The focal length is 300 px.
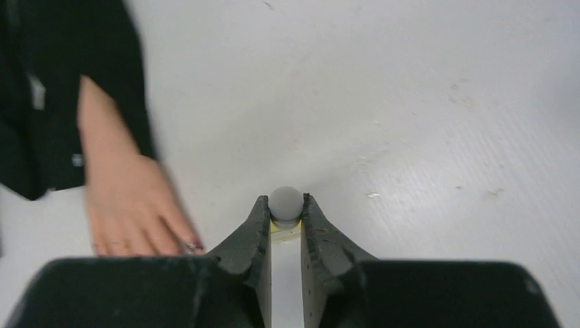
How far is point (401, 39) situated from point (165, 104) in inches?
9.19

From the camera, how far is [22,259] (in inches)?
12.08

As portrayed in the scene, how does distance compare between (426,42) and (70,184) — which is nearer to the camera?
(426,42)

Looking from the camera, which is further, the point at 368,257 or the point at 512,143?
the point at 512,143

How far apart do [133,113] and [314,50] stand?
17.8cm

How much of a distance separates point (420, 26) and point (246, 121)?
6.99 inches

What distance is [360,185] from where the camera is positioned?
0.251 meters

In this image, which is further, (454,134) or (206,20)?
(206,20)

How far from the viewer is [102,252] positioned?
26.8cm

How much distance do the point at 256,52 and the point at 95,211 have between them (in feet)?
0.690

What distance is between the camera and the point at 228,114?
28.3 centimetres

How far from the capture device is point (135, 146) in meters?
0.263

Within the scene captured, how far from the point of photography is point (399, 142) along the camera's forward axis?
0.818 feet

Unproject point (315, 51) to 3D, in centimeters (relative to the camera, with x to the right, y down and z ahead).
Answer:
(2.3, -10.7, 27.4)

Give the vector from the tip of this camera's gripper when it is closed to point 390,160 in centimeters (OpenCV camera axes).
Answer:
(8.6, -2.3, 9.9)

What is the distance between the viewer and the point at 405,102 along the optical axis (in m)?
0.252

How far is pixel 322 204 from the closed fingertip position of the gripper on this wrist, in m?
0.111

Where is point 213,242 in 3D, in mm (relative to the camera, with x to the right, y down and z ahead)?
(-70, 70, 270)

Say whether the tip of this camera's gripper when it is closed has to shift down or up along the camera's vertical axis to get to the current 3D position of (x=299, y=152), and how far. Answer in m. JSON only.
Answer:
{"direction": "up", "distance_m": 0.030}

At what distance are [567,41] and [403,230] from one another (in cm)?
19.9

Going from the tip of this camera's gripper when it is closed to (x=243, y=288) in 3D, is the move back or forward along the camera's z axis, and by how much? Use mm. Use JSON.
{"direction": "back", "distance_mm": 103}

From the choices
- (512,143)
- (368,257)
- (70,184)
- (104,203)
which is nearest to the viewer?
(368,257)

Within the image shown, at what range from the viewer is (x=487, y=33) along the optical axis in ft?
0.808

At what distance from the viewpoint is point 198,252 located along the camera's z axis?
26.4 centimetres

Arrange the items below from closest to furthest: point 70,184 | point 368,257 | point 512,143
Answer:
point 368,257
point 512,143
point 70,184

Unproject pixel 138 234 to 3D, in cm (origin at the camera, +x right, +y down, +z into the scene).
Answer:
(-13.1, 5.8, 25.3)

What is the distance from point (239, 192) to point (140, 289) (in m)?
0.242
